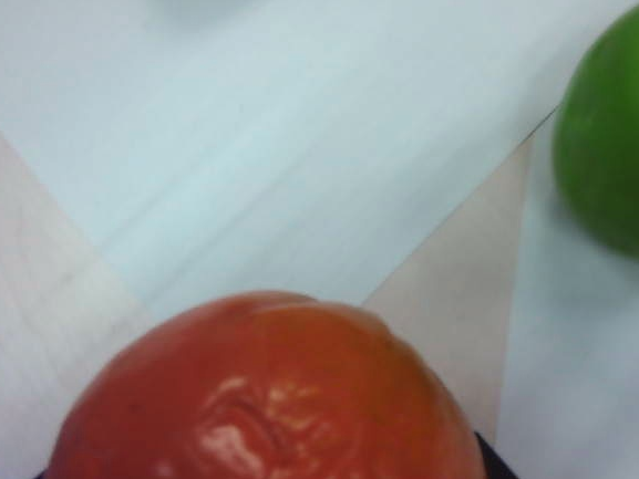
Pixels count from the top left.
How far does the camera sit from point (498, 189), in millimetres? -> 189 millimetres
depth from camera for point (116, 290)
In millimetres, please. -> 210 millimetres
Identify the one closer to the camera: point (219, 16) or point (111, 398). -> point (111, 398)
